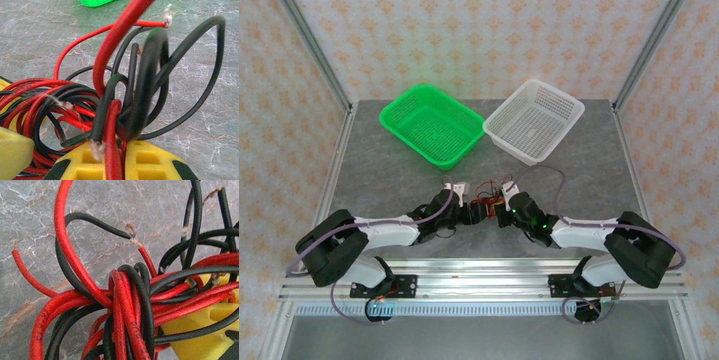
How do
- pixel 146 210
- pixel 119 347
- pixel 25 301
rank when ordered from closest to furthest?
1. pixel 119 347
2. pixel 25 301
3. pixel 146 210

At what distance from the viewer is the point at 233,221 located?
0.38 m

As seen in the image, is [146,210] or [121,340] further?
[146,210]

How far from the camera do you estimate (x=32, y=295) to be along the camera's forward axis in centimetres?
14.0

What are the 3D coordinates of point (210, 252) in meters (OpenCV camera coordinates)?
(0.113, -0.021, 0.304)

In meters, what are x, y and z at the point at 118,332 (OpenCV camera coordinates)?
(0.000, 0.020, 0.079)

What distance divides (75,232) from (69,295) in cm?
9.2

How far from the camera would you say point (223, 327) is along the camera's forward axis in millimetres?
99

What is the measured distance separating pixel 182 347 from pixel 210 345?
1.7 cm

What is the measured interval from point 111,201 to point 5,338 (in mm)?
132

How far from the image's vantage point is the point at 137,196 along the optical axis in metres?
0.23

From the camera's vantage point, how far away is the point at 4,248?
0.447 ft

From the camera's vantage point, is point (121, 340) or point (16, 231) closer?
point (121, 340)

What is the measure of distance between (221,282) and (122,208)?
115mm

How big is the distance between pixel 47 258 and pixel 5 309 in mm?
40

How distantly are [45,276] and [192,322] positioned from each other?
89mm

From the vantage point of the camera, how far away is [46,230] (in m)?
0.16

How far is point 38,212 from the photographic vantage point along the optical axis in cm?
15.6

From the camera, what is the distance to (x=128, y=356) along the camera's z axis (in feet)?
0.26

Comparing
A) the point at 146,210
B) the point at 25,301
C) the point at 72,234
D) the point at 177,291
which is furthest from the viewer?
the point at 146,210

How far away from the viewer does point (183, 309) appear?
0.329 ft

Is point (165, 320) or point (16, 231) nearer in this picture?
point (165, 320)

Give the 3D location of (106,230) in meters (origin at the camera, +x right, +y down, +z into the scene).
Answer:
(-0.010, -0.030, 0.189)
